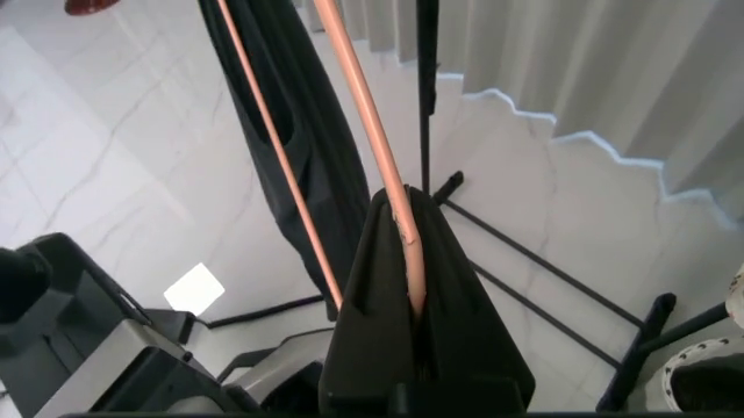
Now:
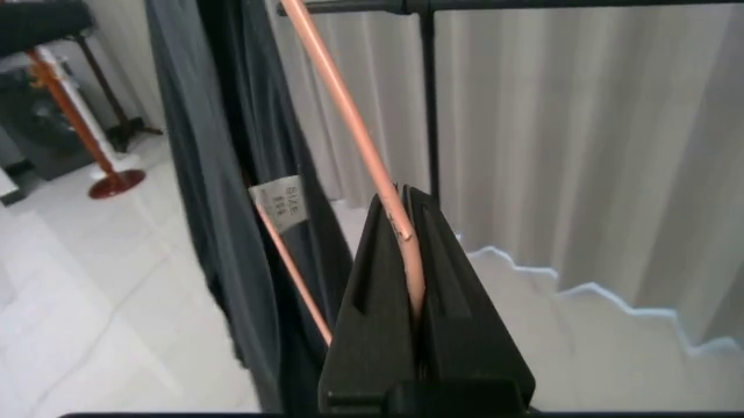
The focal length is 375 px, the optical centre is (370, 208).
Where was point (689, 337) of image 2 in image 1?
[667, 187]
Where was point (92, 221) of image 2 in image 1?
[75, 41]
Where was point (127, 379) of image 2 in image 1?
[133, 193]
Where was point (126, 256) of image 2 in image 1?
[117, 80]
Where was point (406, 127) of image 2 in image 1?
out of view
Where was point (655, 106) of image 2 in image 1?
out of view
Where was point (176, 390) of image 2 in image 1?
[179, 205]
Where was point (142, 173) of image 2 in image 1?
out of view
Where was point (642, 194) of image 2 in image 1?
[671, 29]
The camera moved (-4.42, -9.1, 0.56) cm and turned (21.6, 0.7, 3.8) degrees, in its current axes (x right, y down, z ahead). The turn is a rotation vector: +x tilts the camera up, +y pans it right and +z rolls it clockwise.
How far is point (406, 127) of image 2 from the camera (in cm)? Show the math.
In image 1: out of view, so can't triangulate
Estimated depth ≈ 155.5 cm
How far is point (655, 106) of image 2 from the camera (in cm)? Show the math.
In image 1: out of view, so can't triangulate
Estimated depth ≈ 94.9 cm
